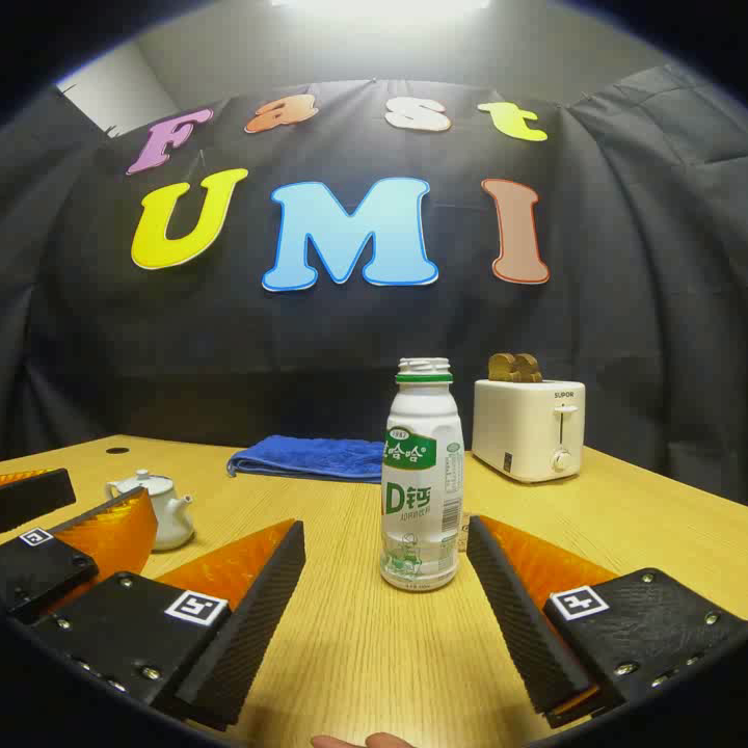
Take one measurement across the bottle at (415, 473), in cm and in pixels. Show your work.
Actual span ≈ 5.4 cm
Edge pixels: (382, 472), (462, 475)
Span in pixels = √((462 − 382)² + (475 − 472)²) = 80 px
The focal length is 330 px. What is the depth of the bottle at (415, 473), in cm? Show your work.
Depth = focal length × actual span ÷ span in pixels = 330 × 5.4 ÷ 80 = 22.3 cm
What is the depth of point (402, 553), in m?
0.21
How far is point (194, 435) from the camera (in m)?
0.66
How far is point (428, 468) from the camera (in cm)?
20.2
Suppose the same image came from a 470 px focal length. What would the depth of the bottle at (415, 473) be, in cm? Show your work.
Depth = focal length × actual span ÷ span in pixels = 470 × 5.4 ÷ 80 = 31.7 cm
